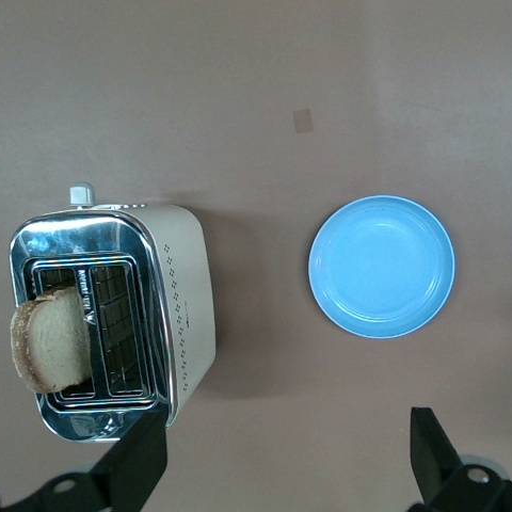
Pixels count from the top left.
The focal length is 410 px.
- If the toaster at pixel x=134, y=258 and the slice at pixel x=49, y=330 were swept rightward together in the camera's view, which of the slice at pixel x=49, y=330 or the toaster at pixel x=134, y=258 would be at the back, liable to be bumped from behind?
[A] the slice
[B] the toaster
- A
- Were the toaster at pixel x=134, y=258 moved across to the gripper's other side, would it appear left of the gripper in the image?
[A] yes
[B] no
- B
